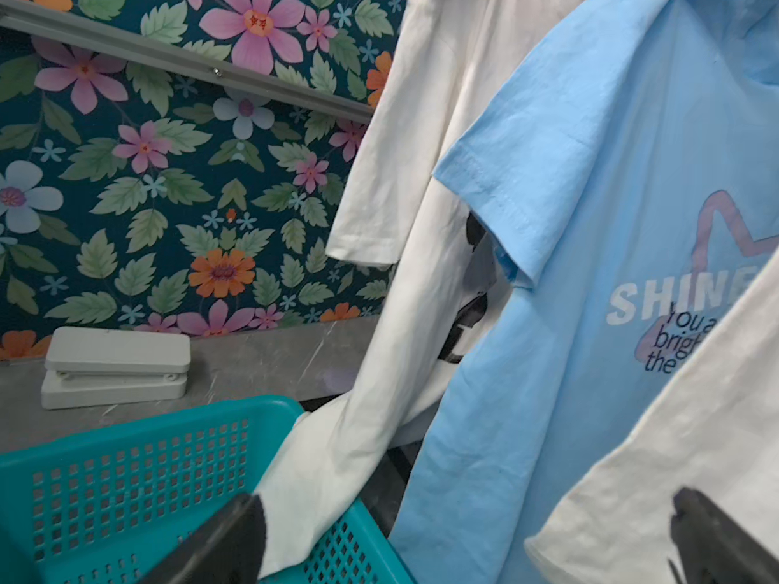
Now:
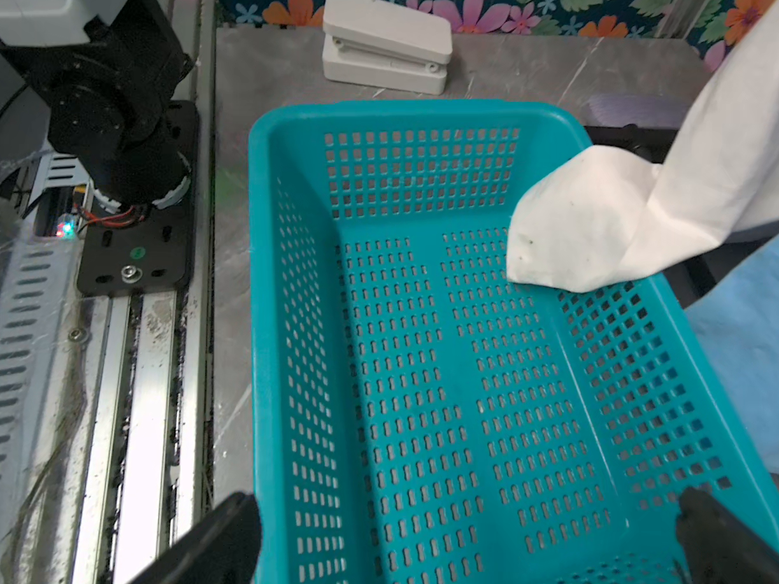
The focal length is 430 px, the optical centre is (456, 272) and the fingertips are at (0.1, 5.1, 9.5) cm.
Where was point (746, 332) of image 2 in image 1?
[427, 536]
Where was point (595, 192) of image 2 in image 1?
[304, 457]
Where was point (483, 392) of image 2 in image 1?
out of view
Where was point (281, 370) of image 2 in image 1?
out of view
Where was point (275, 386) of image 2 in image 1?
out of view
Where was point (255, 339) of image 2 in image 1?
out of view
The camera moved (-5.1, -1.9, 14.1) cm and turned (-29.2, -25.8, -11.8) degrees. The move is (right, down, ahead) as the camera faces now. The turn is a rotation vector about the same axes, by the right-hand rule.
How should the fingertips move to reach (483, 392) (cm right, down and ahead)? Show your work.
Same point in image 1: out of view, so can't triangulate
Depth: about 34.1 cm
Right of the camera: about 2.1 cm
Down from the camera: about 8.9 cm
Offset = (right, down, depth) - fingertips = (2.1, 8.9, 34.1) - (0.1, 5.1, 9.5) = (2.0, 3.8, 24.6) cm
Would closing now pinch that exact spot? no
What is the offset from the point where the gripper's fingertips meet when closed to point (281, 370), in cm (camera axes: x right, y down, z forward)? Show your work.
Same point in image 1: out of view, so can't triangulate
Depth: about 22.0 cm
Right of the camera: about -9.0 cm
Down from the camera: about 4.7 cm
Offset = (right, down, depth) - fingertips = (-9.0, 4.7, 22.0) - (0.1, 5.1, 9.5) = (-9.1, -0.4, 12.5) cm
Would closing now pinch that exact spot? no
